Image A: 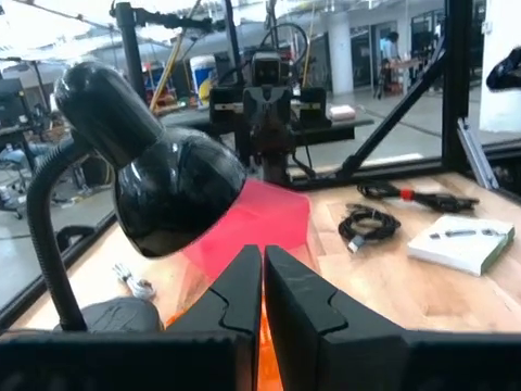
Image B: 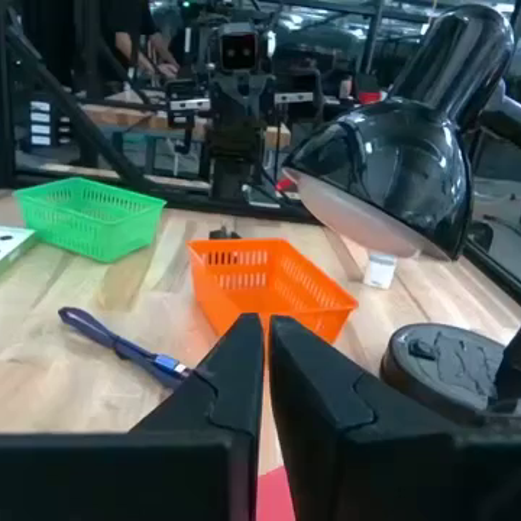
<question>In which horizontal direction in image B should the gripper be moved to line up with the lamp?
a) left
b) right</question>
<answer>b)</answer>
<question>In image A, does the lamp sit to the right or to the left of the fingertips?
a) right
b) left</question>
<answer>b)</answer>
